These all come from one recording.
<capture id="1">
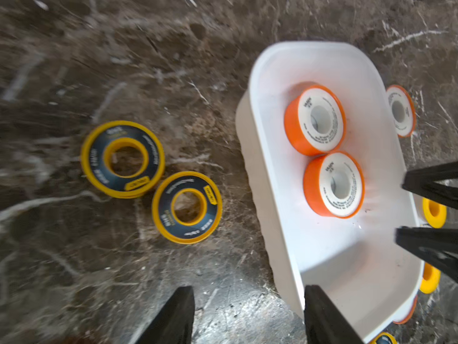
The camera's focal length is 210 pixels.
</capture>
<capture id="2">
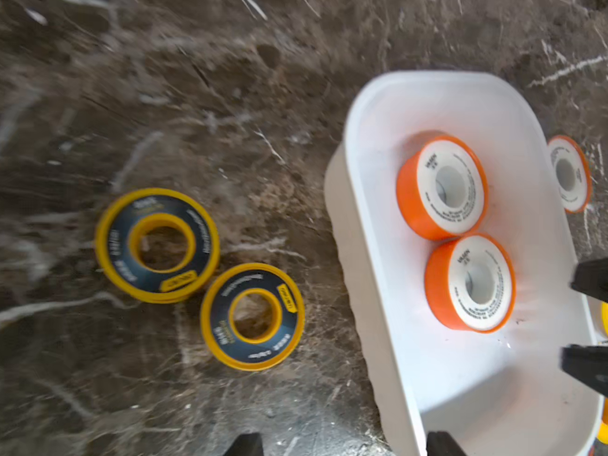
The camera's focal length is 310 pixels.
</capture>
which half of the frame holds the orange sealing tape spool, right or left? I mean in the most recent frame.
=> Right
